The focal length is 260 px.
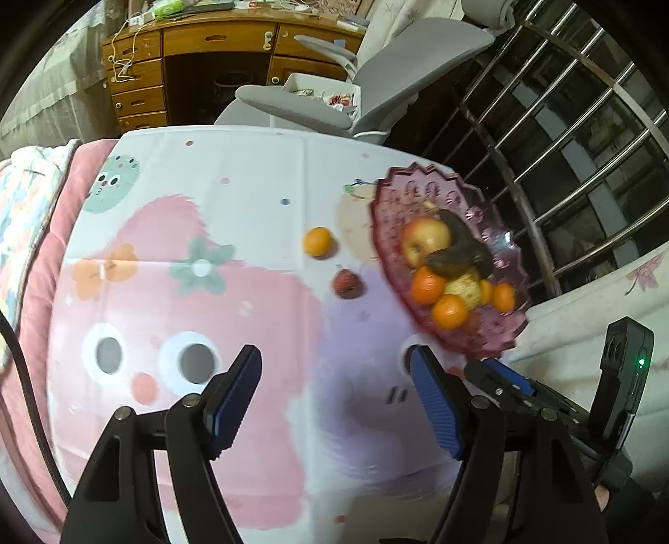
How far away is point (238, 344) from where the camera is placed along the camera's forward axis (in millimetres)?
243

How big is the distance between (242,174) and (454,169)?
0.627 meters

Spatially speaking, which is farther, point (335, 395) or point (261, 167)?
point (261, 167)

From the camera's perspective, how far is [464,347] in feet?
0.772

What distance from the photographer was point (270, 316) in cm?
26.3

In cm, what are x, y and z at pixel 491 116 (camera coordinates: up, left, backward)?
(45.0, -42.6, -48.4)

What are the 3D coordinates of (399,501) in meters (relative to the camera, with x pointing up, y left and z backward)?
(-0.260, -0.079, -0.219)

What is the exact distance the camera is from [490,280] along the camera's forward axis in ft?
1.131

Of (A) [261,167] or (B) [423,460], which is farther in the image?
(A) [261,167]

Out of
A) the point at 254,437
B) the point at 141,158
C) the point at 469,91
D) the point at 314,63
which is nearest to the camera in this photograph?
the point at 254,437

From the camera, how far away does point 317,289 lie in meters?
0.289

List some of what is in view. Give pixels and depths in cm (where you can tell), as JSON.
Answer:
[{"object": "small dark red fruit", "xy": [347, 284], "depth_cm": 27.4}, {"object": "pink quilt", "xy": [58, 240]}, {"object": "pink scalloped fruit bowl", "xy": [497, 330], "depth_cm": 28.1}, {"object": "cartoon-print cloth", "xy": [200, 293], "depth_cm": 25.0}, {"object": "grey chair", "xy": [376, 83], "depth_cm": 52.5}, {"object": "dark banana", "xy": [460, 247], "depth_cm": 26.4}]

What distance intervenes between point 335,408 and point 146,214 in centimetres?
32.7

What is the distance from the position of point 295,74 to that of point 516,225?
815 mm

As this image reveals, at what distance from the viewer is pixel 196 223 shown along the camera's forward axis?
0.901 ft

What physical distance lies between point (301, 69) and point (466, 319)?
1.103 m

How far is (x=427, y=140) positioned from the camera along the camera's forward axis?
0.778m

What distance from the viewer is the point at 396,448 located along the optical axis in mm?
245
